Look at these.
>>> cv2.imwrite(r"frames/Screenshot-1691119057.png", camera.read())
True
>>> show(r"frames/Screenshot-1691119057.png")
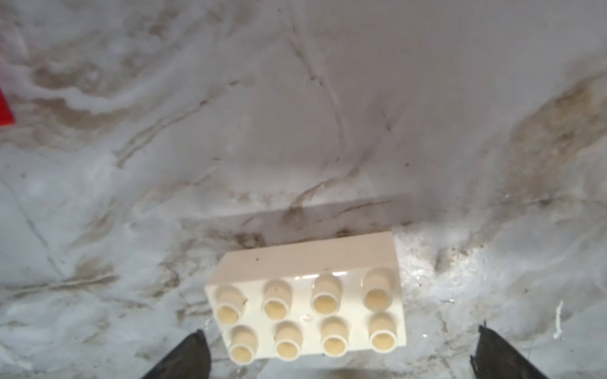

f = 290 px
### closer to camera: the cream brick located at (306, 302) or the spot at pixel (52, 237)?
cream brick located at (306, 302)

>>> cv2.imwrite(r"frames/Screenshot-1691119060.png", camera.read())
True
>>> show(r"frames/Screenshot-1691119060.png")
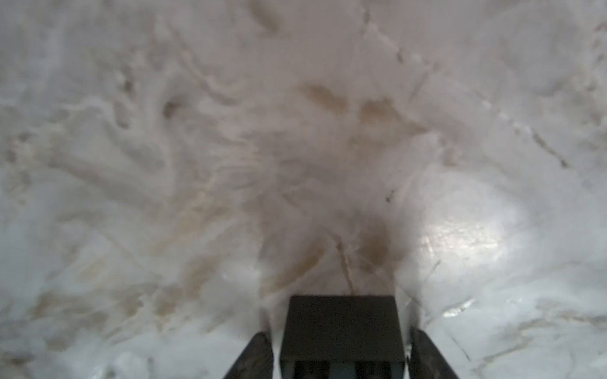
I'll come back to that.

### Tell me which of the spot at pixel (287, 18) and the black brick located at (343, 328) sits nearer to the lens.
spot at pixel (287, 18)

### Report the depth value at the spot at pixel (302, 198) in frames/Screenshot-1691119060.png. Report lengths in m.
0.076

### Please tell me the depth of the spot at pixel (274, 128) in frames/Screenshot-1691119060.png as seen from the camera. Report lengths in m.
0.068

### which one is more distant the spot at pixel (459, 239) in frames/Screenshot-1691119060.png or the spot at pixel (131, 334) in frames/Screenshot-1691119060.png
spot at pixel (131, 334) in frames/Screenshot-1691119060.png

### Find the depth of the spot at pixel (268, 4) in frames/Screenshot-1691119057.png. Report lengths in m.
0.086

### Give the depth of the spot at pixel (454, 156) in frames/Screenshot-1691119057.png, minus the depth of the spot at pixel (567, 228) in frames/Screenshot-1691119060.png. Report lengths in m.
0.022

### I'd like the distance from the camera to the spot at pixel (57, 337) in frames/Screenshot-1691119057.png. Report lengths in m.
0.153

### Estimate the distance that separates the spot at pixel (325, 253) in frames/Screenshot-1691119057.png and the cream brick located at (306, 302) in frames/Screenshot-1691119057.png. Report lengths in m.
0.016

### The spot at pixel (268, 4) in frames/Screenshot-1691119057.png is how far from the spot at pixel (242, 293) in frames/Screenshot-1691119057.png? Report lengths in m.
0.084

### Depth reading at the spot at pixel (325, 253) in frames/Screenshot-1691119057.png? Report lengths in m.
0.101

